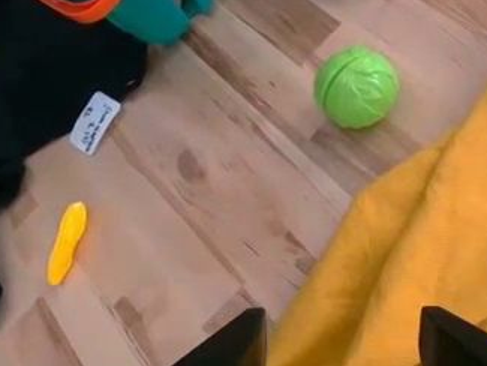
Input: Is the gripper opening of 20 millimetres too narrow to fit around the green ball located at (358, 80)?
Output: Yes.
Input: Across the image, toward the white tag located at (102, 108), which way does the green ball located at (358, 80) need to go? Left or right?
Output: Left.
